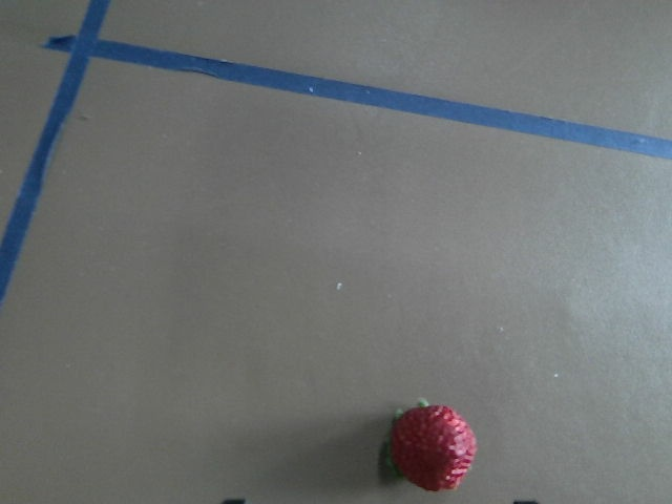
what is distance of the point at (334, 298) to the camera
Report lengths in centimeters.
Approx. 21.0 centimeters
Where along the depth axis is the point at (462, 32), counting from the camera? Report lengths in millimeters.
Approx. 246 millimeters
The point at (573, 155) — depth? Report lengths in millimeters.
Approx. 233 millimeters
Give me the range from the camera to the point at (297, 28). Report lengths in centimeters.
Approx. 24.1 centimeters
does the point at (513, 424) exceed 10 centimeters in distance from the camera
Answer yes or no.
Yes
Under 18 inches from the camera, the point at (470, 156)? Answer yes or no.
Yes
